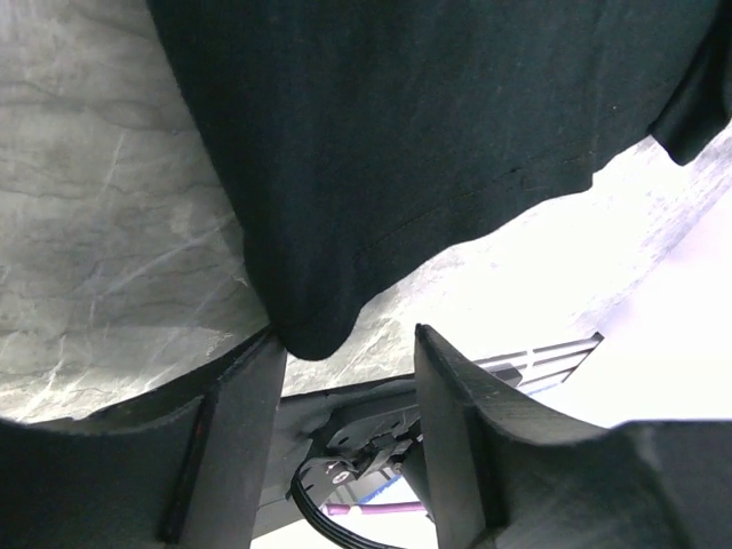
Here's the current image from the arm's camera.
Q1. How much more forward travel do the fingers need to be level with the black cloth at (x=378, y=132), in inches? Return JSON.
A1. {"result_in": 0.8}

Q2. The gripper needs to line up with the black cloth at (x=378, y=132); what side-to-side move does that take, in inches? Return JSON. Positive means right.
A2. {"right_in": 0.4}

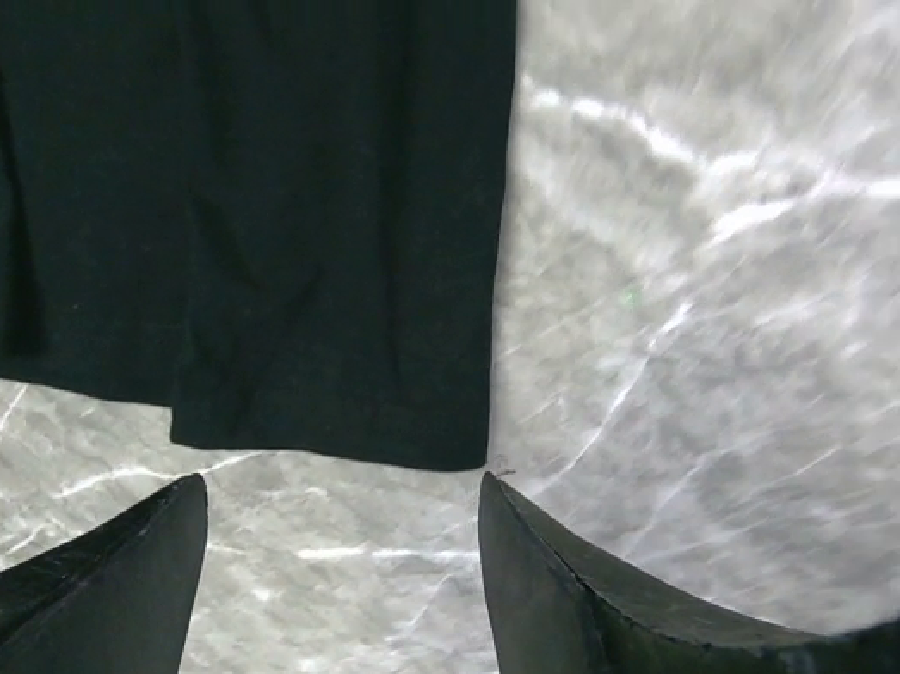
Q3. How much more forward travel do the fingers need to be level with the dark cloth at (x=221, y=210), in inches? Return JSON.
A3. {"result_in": 4.0}

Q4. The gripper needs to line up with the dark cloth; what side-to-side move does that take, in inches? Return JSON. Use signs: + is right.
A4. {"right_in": -1.6}

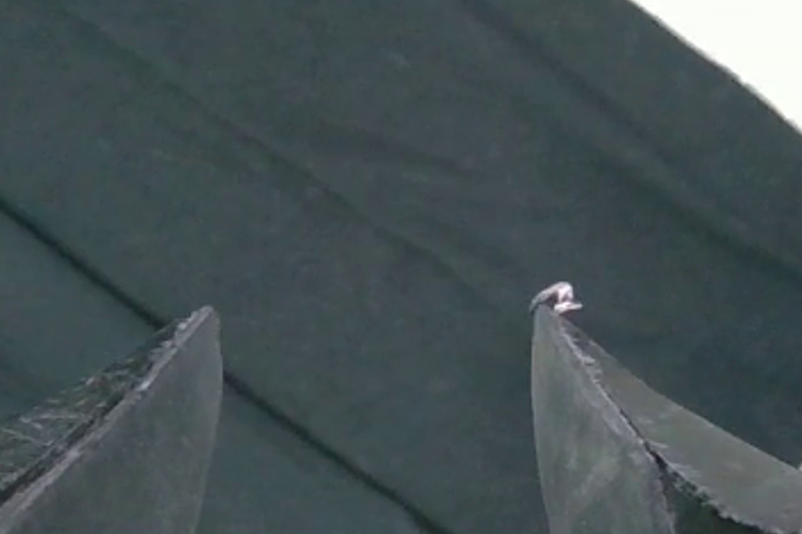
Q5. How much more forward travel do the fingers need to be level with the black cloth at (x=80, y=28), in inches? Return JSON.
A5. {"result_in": 5.4}

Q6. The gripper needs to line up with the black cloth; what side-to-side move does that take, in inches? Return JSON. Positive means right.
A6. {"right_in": -3.7}

